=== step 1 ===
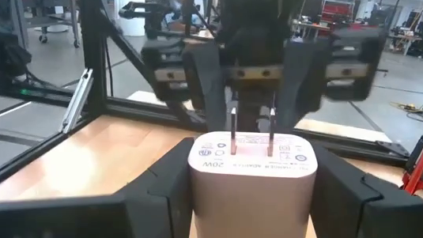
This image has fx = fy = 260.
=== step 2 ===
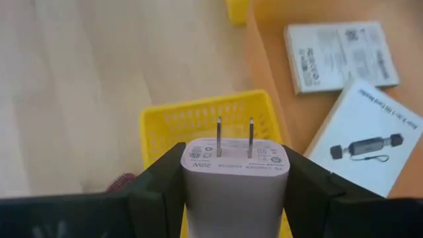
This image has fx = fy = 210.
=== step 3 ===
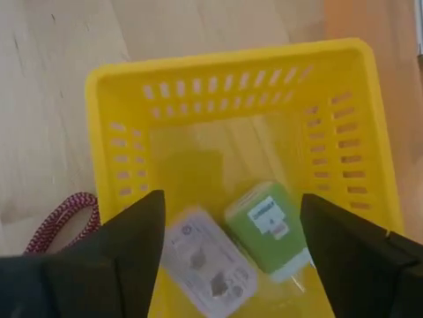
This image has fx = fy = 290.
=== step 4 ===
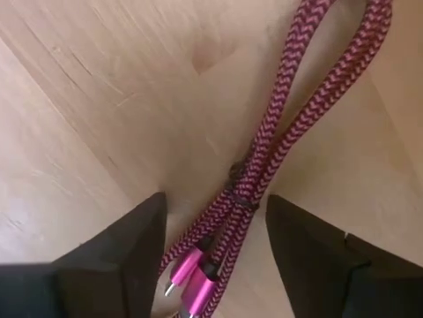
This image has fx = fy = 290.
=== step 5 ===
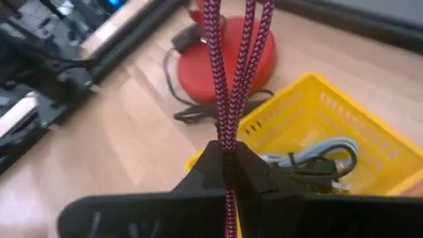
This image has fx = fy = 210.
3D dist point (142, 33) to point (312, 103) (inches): 14
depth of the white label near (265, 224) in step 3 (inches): 5
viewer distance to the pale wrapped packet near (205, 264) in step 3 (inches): 5
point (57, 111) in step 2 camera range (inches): 9
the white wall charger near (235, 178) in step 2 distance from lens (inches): 3
